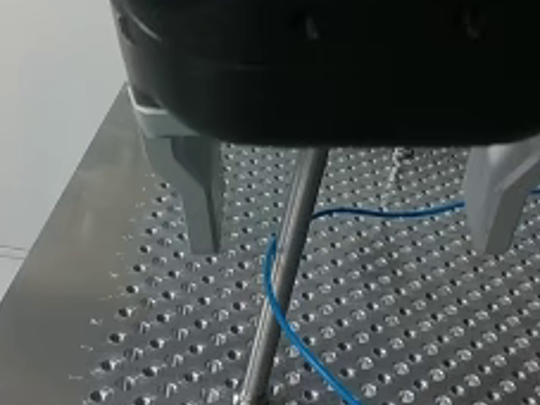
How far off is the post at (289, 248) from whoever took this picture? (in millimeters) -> Approximately 298 mm.
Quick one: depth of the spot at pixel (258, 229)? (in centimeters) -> Approximately 48.1 cm.
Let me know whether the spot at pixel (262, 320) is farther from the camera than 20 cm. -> Yep.
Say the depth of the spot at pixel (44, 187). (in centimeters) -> Approximately 137.7 cm.
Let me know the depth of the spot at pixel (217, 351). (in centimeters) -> Approximately 37.5 cm.
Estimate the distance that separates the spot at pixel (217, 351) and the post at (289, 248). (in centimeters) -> Approximately 10.3 cm.
